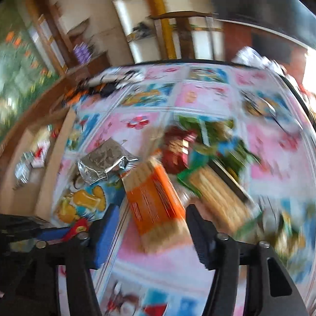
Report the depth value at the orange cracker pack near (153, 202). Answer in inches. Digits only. 6.2
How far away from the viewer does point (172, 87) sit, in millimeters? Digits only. 364
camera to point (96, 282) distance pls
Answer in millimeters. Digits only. 131
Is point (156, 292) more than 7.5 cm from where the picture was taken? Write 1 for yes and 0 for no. 1
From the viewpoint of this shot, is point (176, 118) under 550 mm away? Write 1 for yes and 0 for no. 1
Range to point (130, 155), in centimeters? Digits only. 24.3
